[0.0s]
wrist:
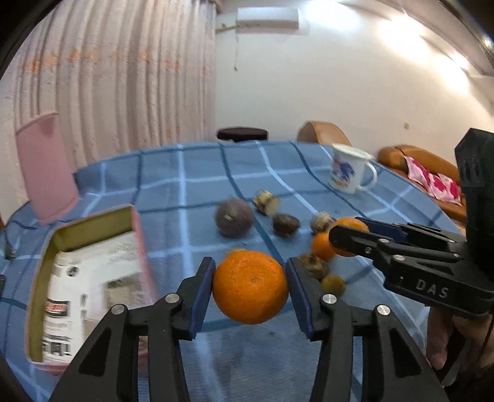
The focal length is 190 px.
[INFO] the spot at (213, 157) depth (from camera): 440 millimetres
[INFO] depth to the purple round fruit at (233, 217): 223 millimetres
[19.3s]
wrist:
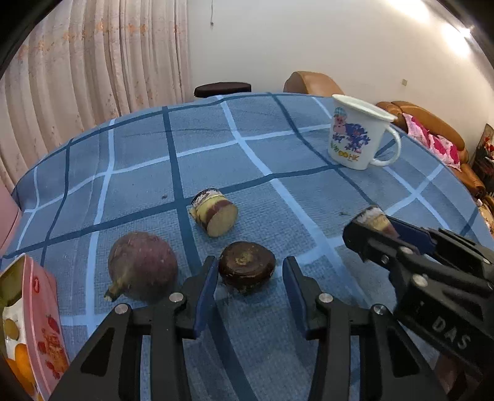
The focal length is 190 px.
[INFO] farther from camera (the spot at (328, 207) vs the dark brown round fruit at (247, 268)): the spot at (328, 207)
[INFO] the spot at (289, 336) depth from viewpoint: 104 millimetres
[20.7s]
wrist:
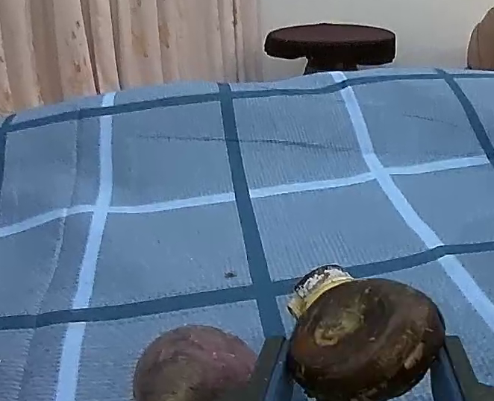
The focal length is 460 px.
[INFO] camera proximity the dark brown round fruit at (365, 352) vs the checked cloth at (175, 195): the dark brown round fruit
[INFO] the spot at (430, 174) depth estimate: 330 millimetres
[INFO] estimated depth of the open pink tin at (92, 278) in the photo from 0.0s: 161 millimetres
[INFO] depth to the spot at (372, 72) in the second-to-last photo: 1487 millimetres
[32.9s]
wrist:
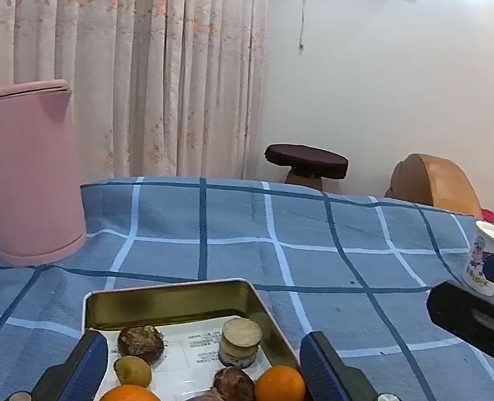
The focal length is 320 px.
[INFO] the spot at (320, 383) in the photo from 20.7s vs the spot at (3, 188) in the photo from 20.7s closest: the spot at (320, 383) in the photo from 20.7s
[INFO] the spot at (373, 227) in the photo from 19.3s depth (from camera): 103 millimetres
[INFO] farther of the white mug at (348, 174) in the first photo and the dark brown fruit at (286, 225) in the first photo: the white mug
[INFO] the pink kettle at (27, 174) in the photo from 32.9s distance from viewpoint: 307 millimetres
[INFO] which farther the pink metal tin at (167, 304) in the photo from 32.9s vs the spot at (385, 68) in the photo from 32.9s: the spot at (385, 68) in the photo from 32.9s
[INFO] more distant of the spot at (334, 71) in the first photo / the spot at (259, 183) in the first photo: the spot at (334, 71) in the first photo
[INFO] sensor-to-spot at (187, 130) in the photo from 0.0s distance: 1919 millimetres
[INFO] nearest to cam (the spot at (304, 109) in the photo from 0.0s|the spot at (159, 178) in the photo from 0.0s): the spot at (159, 178) in the photo from 0.0s
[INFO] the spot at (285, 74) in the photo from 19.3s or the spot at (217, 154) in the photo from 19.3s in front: the spot at (217, 154) in the photo from 19.3s
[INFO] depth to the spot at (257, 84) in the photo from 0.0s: 2117 millimetres
